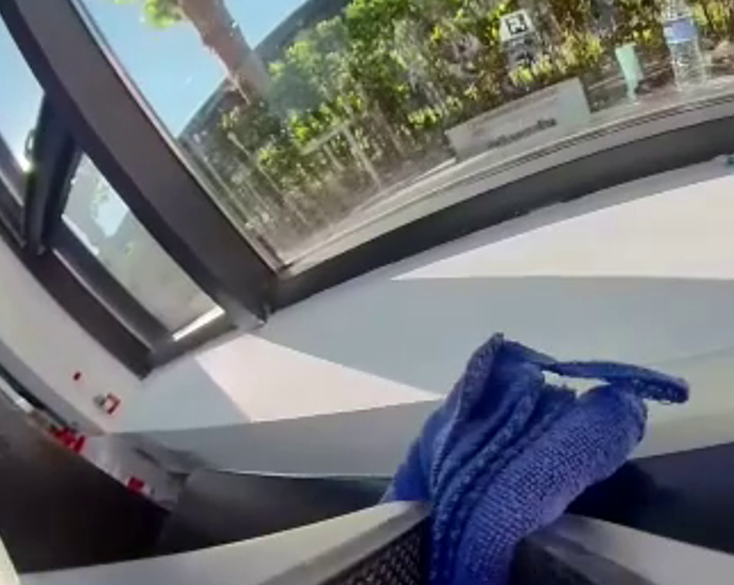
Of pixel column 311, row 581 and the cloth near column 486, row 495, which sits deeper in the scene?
the cloth near column 486, row 495
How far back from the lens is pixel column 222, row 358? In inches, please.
31.6 inches
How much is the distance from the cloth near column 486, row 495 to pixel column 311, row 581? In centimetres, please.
4.9 centimetres
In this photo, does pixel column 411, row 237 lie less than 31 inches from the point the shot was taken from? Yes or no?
yes
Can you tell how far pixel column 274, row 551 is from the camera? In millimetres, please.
67 millimetres
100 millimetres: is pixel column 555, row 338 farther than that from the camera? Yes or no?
yes
